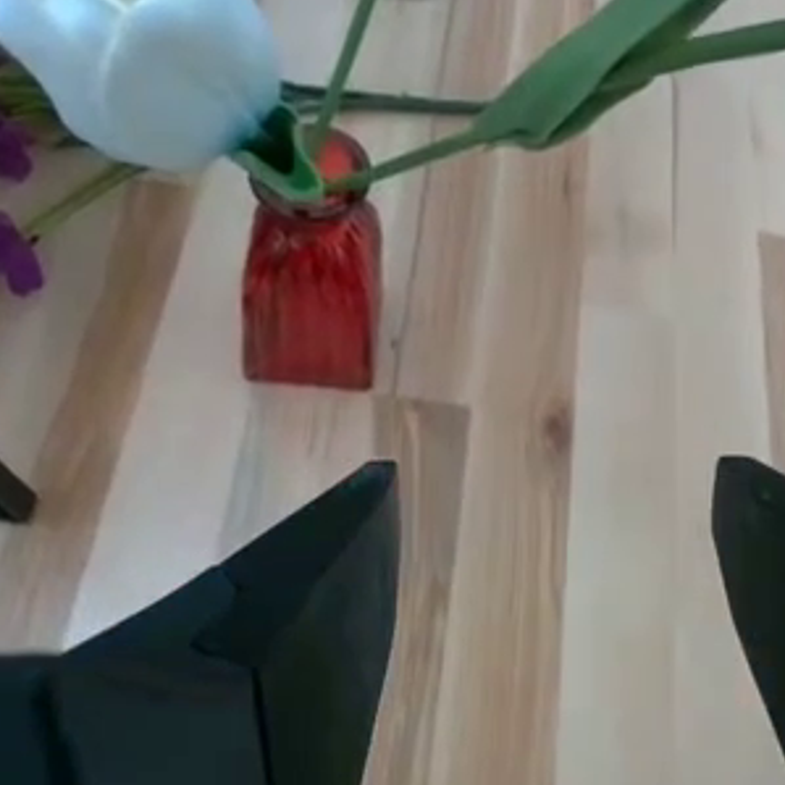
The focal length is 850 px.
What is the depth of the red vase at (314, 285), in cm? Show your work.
True size: about 4.6 cm
Edges: (245, 280), (379, 290)
Apparent size = sqrt((379 - 245)^2 + (290 - 280)^2) = 134 px
Distance from the camera = focal length * true size / apparent size = 850 * 4.6 / 134 = 29.2 cm
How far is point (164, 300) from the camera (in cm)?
35.4
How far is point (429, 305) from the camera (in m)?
0.38
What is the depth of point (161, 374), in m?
0.34
